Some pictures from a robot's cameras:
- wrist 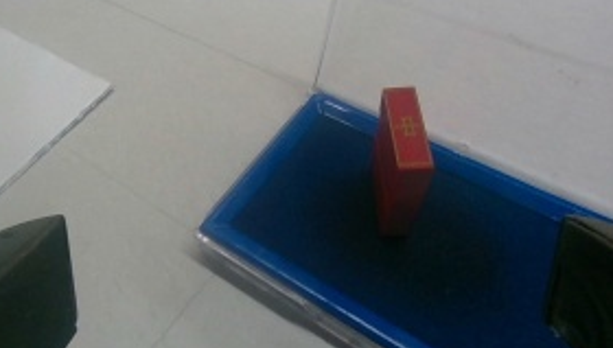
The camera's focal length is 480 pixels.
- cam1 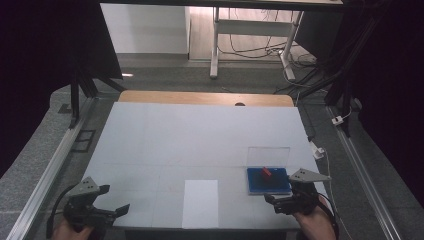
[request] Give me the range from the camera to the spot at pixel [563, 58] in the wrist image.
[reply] about 24.4 centimeters
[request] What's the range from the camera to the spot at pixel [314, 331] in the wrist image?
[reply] about 16.9 centimeters
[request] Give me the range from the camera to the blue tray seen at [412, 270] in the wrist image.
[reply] about 16.6 centimeters
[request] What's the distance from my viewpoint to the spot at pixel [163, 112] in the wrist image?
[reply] about 23.1 centimeters
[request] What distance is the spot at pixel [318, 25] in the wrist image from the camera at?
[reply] about 26.5 centimeters
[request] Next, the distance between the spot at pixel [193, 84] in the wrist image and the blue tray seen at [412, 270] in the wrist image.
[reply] about 14.5 centimeters
